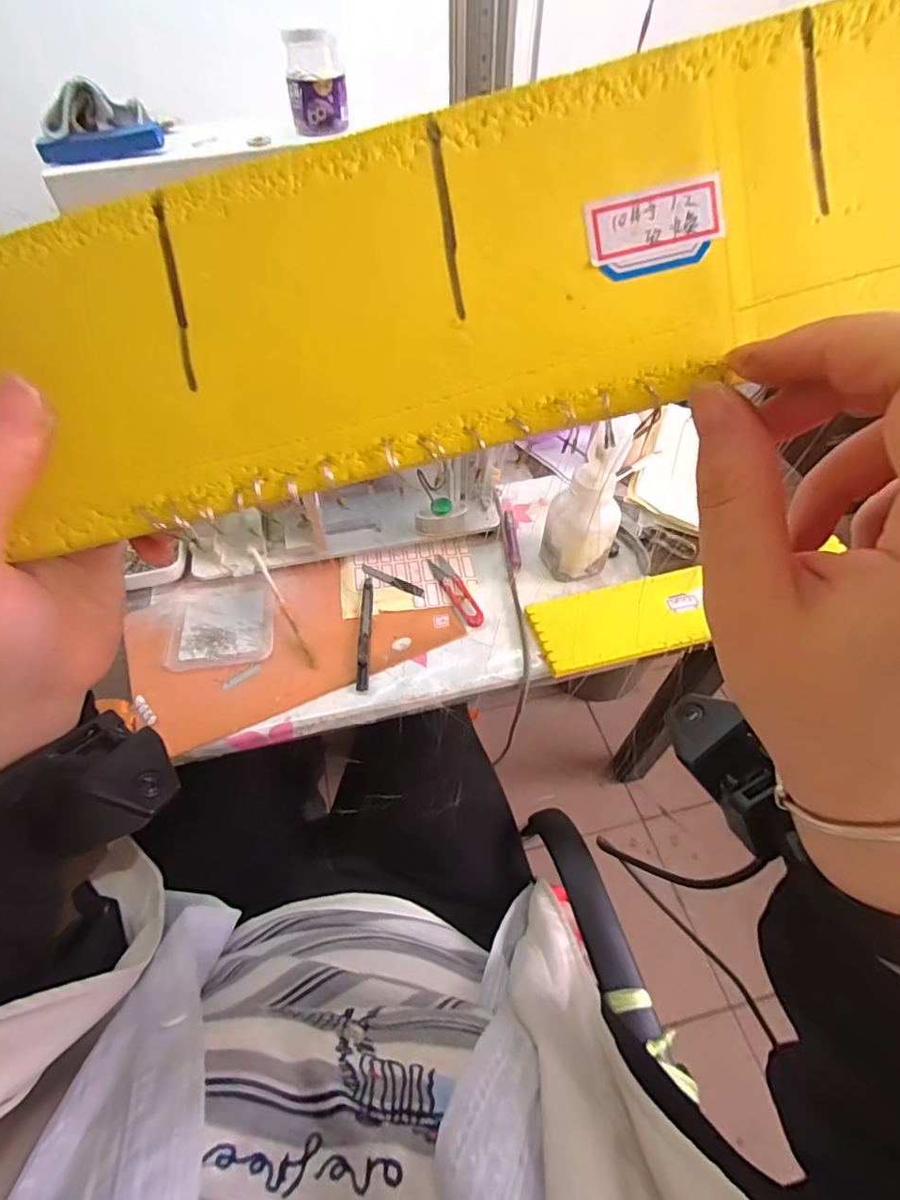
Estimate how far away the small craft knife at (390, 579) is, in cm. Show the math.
Opposite edges: (361, 569), (425, 595)
Actual size across the view: about 7.6 cm
Apparent size = sqrt((425 - 361)^2 + (595 - 569)^2) = 69 px
Focal length: about 530 px
Distance from the camera = focal length * actual size / apparent size = 530 * 7.6 / 69 = 58.4 cm
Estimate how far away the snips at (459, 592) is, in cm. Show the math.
Opposite edges: (432, 558), (481, 626)
Actual size across the view: about 9.0 cm
Apparent size = sqrt((481 - 432)^2 + (626 - 558)^2) = 84 px
Distance from the camera = focal length * actual size / apparent size = 530 * 9.0 / 84 = 56.8 cm
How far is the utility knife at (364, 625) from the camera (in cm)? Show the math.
Opposite edges: (369, 574), (361, 692)
Actual size across the view: about 12.2 cm
Apparent size = sqrt((369 - 361)^2 + (692 - 574)^2) = 118 px
Distance from the camera = focal length * actual size / apparent size = 530 * 12.2 / 118 = 54.8 cm
